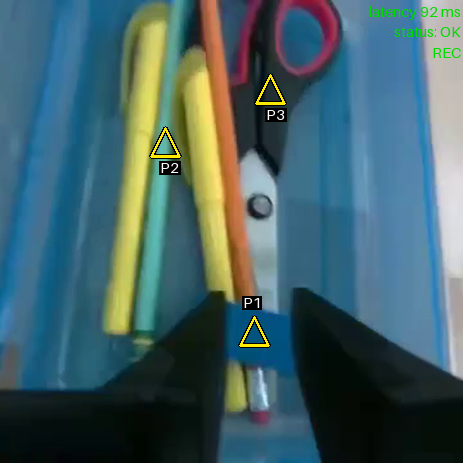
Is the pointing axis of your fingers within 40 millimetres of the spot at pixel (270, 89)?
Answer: No.
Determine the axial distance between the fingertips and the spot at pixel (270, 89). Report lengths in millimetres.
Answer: 95 millimetres.
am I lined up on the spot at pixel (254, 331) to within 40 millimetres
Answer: Yes.
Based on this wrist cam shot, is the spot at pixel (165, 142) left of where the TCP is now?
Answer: Yes.
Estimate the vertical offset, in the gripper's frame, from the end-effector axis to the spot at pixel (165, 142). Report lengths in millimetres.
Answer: 34 millimetres up.
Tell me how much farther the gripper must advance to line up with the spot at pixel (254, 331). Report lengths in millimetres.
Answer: 35 millimetres.
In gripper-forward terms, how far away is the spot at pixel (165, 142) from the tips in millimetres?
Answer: 70 millimetres.
